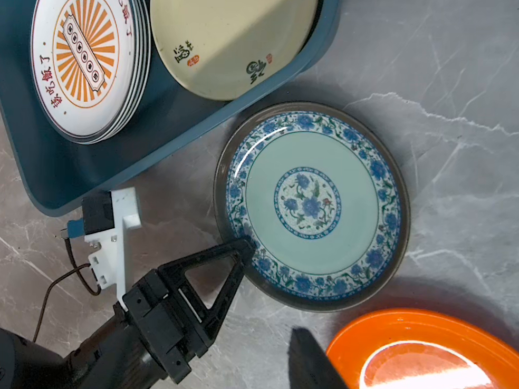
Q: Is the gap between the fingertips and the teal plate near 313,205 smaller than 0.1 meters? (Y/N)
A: N.
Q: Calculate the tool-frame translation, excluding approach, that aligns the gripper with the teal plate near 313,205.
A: Right by 0.083 meters, down by 0.081 meters.
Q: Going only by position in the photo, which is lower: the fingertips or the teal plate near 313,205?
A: The fingertips.
